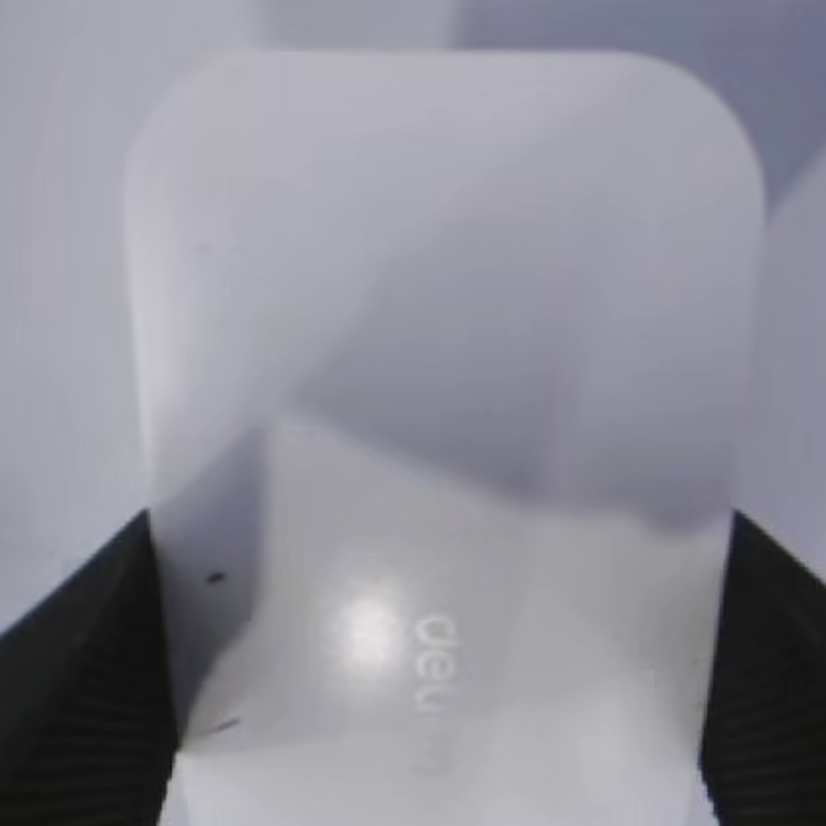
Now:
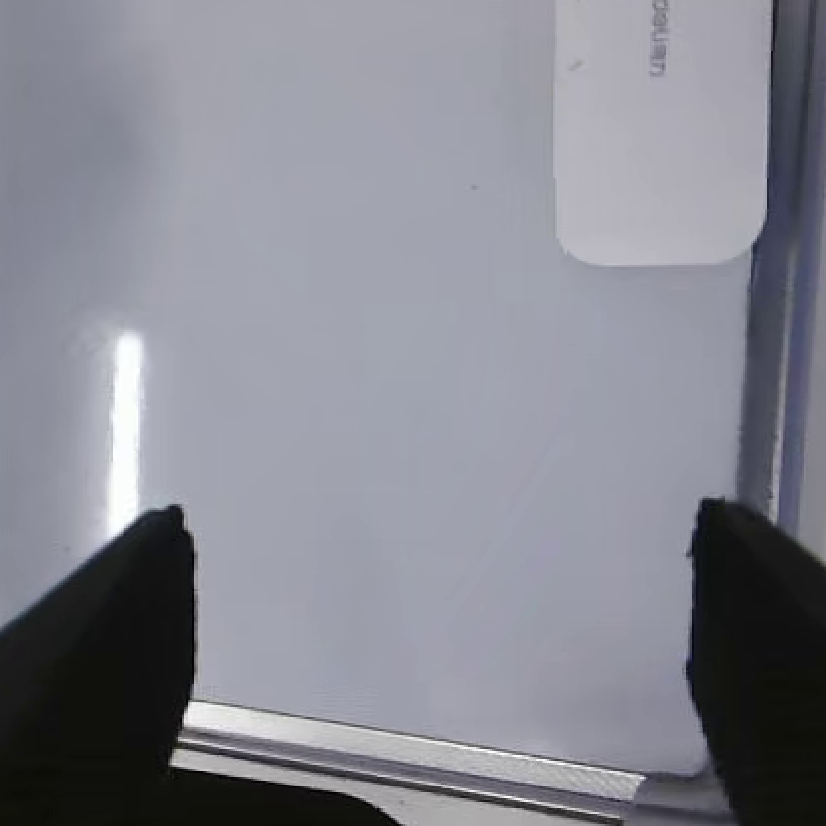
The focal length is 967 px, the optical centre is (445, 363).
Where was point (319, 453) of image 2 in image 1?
out of view
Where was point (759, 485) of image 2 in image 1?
out of view
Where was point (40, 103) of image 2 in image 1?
out of view
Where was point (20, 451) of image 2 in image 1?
out of view
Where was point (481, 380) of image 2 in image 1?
out of view
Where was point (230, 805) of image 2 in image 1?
out of view
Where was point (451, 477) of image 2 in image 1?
out of view
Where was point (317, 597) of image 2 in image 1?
out of view
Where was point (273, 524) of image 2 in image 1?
out of view
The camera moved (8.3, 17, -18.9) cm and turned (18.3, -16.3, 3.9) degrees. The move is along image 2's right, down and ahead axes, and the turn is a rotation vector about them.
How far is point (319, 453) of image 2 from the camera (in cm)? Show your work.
Match in image 1: out of view, so can't triangulate
Depth ~ 35.6 cm
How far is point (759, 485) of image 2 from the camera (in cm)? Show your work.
Match in image 1: out of view, so can't triangulate
Depth ~ 31.5 cm
